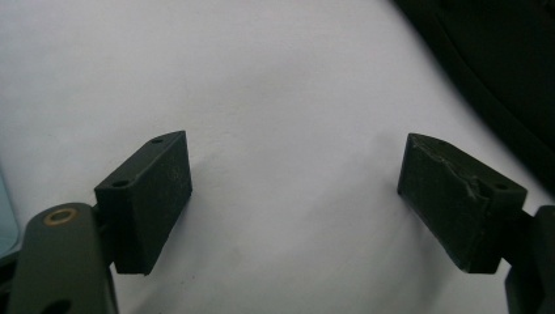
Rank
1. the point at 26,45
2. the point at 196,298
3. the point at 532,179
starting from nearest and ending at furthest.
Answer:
1. the point at 196,298
2. the point at 532,179
3. the point at 26,45

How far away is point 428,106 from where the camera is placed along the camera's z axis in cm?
12.2

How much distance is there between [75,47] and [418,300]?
175 mm

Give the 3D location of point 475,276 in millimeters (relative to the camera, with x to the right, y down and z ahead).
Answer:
(63, 38, 89)

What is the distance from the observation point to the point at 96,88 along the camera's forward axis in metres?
0.12

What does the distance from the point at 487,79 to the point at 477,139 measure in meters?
0.03

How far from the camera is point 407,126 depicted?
11.8 cm

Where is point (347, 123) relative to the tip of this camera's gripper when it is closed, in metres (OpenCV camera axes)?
(0.019, -0.016, 0.006)

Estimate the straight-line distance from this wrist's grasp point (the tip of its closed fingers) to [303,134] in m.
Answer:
0.01

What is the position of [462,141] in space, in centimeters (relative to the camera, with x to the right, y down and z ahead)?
(7.5, -0.6, 11.5)

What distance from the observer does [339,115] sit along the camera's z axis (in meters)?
0.12

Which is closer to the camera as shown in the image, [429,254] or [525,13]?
[429,254]

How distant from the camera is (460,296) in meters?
0.09

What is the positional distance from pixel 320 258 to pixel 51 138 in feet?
0.37

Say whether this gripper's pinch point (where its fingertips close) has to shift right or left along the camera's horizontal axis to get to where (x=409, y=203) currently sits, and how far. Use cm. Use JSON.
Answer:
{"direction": "right", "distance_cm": 3.4}

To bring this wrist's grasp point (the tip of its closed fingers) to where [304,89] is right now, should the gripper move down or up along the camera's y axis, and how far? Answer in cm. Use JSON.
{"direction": "up", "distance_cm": 3.2}

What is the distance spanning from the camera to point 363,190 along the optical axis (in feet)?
0.34

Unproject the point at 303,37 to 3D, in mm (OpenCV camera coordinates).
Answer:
(12, -59, 139)

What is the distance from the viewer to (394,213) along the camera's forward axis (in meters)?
0.10

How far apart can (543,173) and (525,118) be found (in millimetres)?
24

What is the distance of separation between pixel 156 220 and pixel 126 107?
6.7 centimetres

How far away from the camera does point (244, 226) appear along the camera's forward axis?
0.10 metres

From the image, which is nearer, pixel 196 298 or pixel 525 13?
pixel 196 298

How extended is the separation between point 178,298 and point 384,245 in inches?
2.70

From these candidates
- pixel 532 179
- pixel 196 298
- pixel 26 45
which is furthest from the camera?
pixel 26 45

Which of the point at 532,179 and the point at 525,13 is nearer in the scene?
the point at 532,179

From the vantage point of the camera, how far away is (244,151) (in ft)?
0.36
